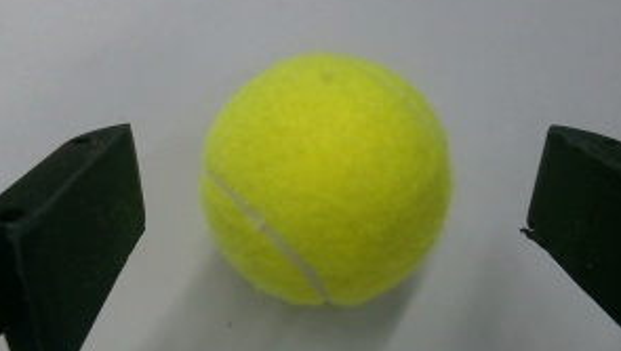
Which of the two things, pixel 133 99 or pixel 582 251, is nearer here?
pixel 582 251

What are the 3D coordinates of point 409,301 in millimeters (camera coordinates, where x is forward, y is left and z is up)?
(147, -32, -41)

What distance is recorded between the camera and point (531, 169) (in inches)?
6.87

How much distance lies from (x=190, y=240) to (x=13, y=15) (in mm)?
122

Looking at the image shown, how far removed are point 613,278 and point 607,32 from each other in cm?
17.8

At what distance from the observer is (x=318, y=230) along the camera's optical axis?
96 mm

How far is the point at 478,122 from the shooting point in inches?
7.16

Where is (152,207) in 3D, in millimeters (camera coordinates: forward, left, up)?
(152, 53, -11)

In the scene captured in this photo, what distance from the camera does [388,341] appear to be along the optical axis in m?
0.141

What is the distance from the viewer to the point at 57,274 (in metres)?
0.068

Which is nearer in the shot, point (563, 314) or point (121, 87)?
point (563, 314)

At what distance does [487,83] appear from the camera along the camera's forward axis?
19.2 centimetres

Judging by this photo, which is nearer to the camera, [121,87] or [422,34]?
[121,87]

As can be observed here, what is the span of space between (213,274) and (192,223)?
0.019m

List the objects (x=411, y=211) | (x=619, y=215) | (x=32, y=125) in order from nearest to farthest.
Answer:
(x=619, y=215) → (x=411, y=211) → (x=32, y=125)

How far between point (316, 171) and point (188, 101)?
0.095 metres

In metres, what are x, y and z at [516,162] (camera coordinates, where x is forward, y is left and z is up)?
(0.175, -0.079, 0.005)

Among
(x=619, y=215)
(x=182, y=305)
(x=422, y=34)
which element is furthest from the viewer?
(x=422, y=34)

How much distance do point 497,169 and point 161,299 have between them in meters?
0.128

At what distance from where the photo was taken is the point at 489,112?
0.185 m

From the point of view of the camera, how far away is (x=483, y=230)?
0.161 meters

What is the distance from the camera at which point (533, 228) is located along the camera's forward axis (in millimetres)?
97

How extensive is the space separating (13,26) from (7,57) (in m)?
0.016
